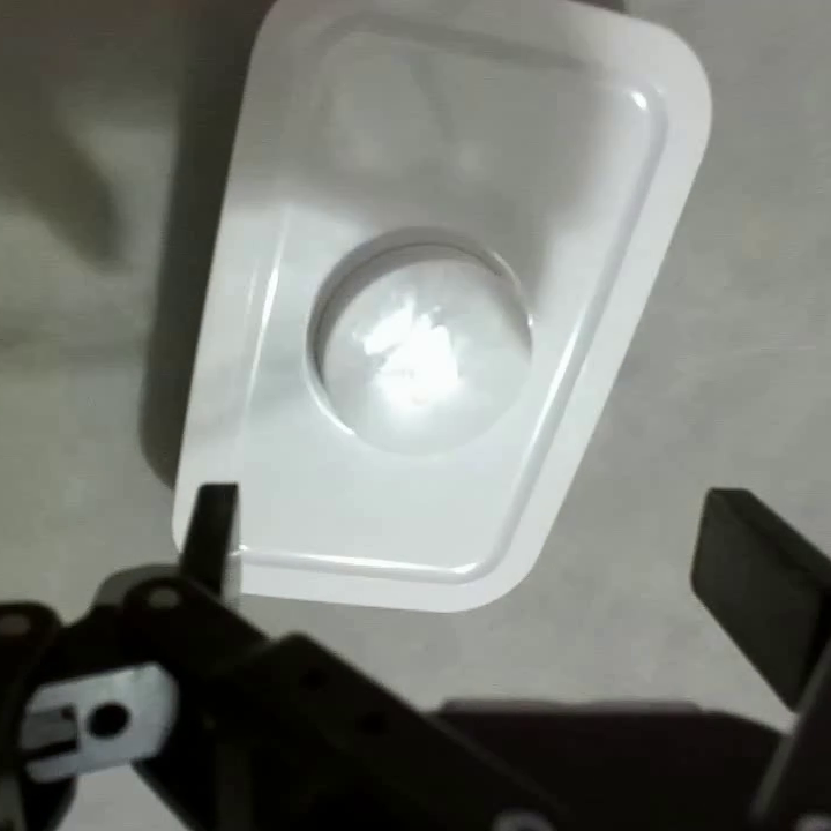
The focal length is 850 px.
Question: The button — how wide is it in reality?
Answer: around 5.1 cm

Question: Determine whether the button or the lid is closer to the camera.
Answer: the button

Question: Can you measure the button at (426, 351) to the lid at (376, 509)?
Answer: around 5.2 cm

